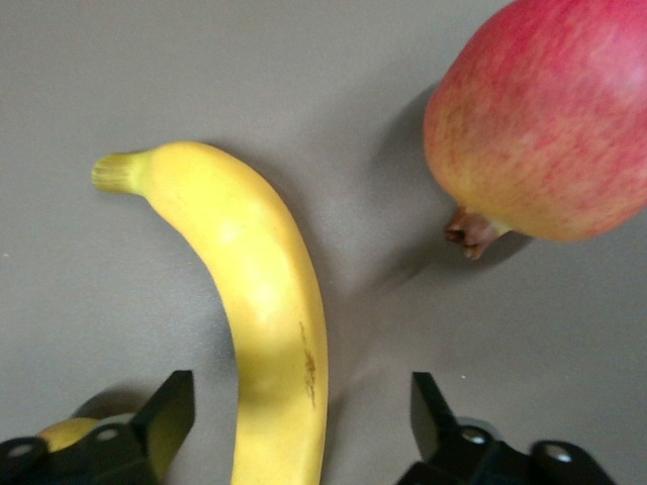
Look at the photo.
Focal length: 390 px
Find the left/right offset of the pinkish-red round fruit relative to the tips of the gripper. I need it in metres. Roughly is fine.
0.06 to the right

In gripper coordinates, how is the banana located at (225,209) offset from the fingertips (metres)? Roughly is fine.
0.03 to the left; 0.08 up; 0.01 back

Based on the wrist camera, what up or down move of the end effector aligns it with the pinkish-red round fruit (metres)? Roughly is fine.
0.10 up

